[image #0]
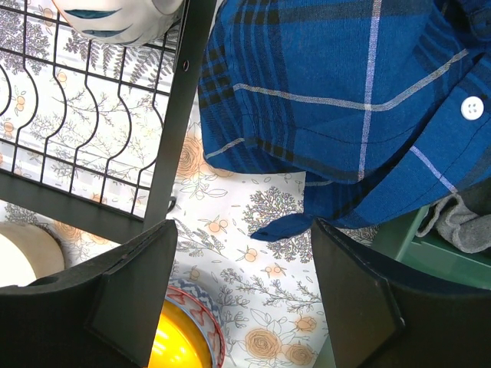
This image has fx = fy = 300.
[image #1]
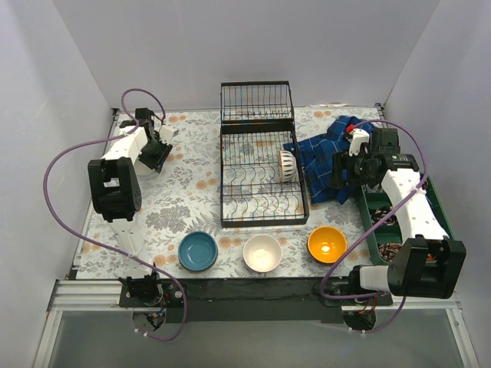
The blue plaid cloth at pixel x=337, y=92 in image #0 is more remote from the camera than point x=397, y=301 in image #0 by 8 cm.
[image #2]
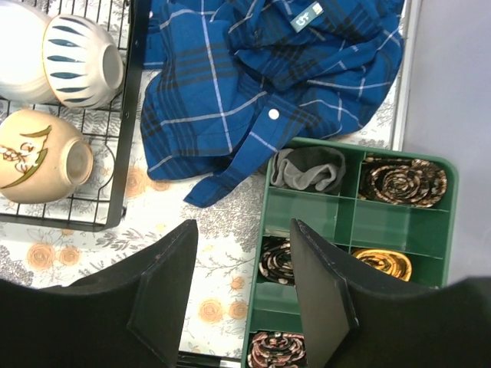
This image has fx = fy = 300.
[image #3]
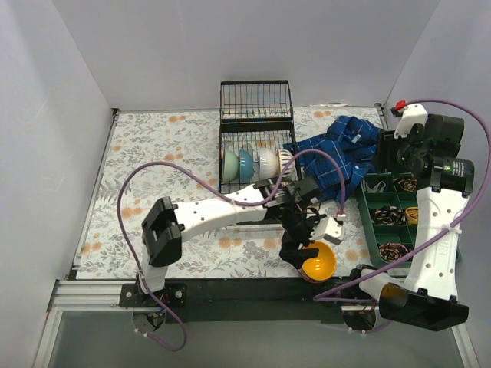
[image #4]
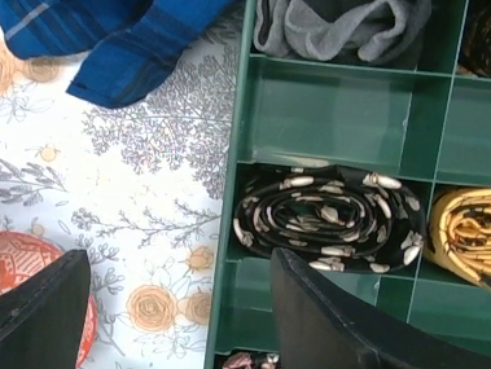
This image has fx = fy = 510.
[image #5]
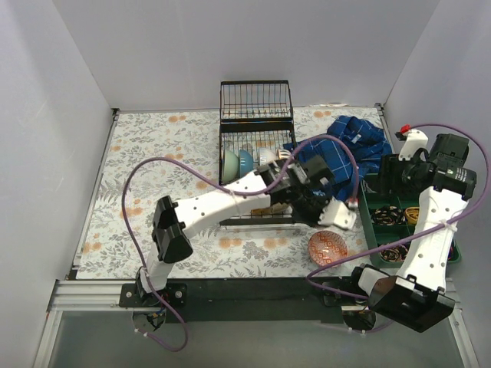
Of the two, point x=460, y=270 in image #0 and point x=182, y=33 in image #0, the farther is point x=460, y=270 in image #0.
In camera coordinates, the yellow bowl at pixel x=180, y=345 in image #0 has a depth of 23 cm.
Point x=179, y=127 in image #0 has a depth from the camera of 25 cm.
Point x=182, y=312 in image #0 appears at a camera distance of 25 cm.
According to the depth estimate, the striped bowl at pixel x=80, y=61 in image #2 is 33 cm from the camera.
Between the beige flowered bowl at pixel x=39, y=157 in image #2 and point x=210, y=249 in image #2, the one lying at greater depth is point x=210, y=249 in image #2.
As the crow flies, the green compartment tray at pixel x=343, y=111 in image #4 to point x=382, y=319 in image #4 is 28 cm.
